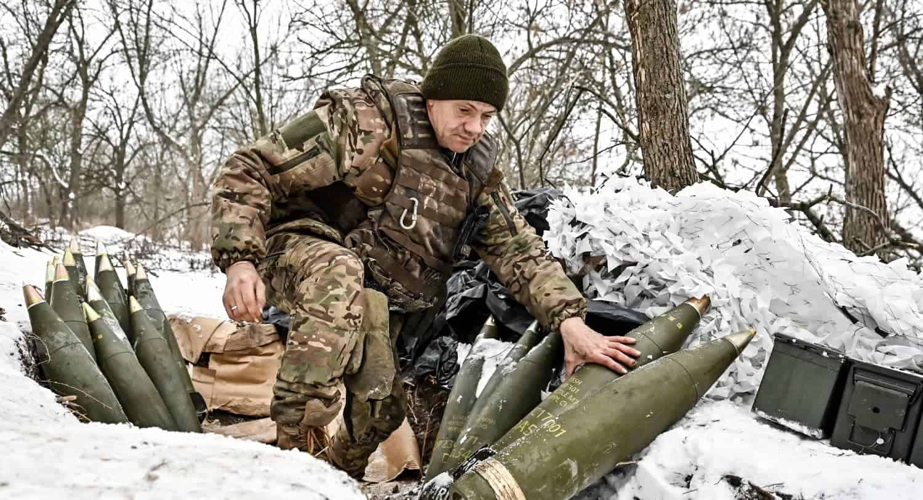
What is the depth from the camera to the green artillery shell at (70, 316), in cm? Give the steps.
Edges: (58, 263), (94, 358)
Real size across the line of sight ≈ 42.2 cm
Size in the image = √((94 - 58)² + (358 - 263)²) = 102 px
Focal length ≈ 620 px
Depth = focal length × real size / size in the image = 620 × 42.2 / 102 = 256.5 cm
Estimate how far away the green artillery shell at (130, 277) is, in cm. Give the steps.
Edges: (128, 258), (131, 295)
Real size across the line of sight ≈ 20.2 cm
Size in the image = √((131 - 128)² + (295 - 258)²) = 37 px
Depth = focal length × real size / size in the image = 620 × 20.2 / 37 = 338.5 cm
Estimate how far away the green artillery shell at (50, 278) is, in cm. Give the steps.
Edges: (52, 259), (48, 301)
Real size across the line of sight ≈ 19.0 cm
Size in the image = √((52 - 48)² + (301 - 259)²) = 42 px
Depth = focal length × real size / size in the image = 620 × 19.0 / 42 = 280.5 cm
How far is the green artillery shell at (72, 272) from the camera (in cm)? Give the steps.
Edges: (66, 248), (84, 296)
Real size across the line of sight ≈ 25.1 cm
Size in the image = √((84 - 66)² + (296 - 248)²) = 51 px
Depth = focal length × real size / size in the image = 620 × 25.1 / 51 = 305.1 cm
